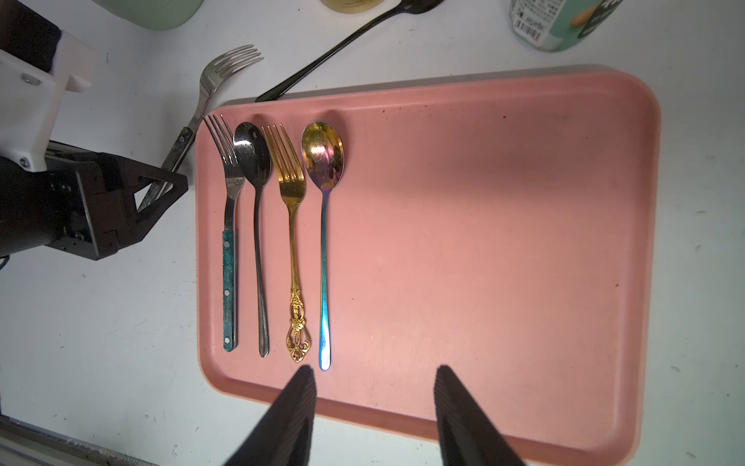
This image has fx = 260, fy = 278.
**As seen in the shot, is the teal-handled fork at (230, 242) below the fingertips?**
no

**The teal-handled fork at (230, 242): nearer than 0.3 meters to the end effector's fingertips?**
yes

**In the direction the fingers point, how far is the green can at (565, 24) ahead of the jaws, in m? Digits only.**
0.142

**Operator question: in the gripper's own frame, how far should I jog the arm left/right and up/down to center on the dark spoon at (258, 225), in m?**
left by 0.116; down by 0.023

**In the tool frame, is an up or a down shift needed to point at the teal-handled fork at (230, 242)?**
down

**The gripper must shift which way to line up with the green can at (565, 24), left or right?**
right

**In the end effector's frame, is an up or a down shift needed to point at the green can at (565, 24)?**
up

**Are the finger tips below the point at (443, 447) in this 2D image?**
no

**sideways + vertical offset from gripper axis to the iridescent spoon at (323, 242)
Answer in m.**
left by 0.048; down by 0.029

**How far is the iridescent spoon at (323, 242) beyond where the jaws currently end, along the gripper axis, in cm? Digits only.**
14.9

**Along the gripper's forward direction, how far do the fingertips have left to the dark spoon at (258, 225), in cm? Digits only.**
17.0

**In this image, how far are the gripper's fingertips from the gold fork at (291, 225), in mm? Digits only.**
182

